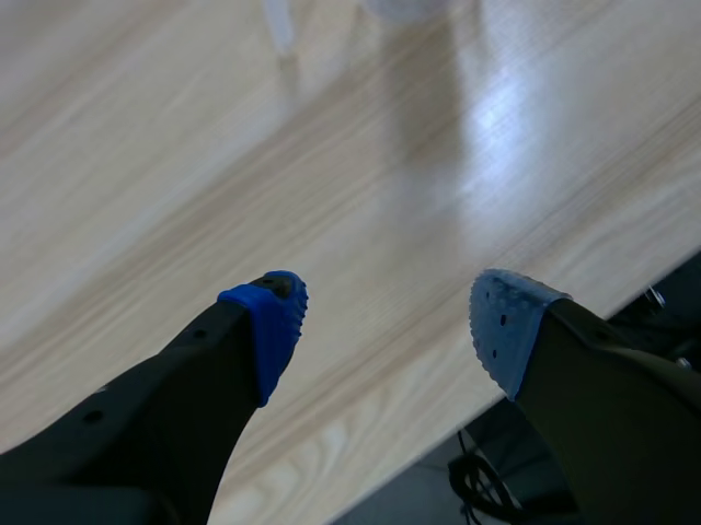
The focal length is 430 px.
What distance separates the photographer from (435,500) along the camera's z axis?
31.14 inches

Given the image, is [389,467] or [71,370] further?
[71,370]

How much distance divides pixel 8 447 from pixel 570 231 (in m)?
0.345

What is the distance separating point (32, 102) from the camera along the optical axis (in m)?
0.355

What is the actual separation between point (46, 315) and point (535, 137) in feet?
1.054

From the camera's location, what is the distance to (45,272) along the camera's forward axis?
0.970ft

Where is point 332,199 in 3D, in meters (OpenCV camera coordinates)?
(-0.013, -0.041, 0.246)

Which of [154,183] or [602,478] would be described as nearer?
[602,478]

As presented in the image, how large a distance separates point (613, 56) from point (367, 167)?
14.0 centimetres

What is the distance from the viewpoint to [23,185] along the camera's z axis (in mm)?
329

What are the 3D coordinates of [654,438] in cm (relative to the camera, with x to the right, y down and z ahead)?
(5.0, 2.8, 7.1)

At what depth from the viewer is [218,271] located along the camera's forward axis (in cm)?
25.4

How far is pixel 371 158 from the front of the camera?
0.808 feet

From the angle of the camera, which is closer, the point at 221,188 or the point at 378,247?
the point at 378,247

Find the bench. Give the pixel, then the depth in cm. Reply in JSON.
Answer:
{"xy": [164, 164], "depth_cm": 29.2}

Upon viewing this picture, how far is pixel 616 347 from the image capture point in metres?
0.085

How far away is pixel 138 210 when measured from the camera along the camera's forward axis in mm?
287

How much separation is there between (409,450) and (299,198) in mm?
148
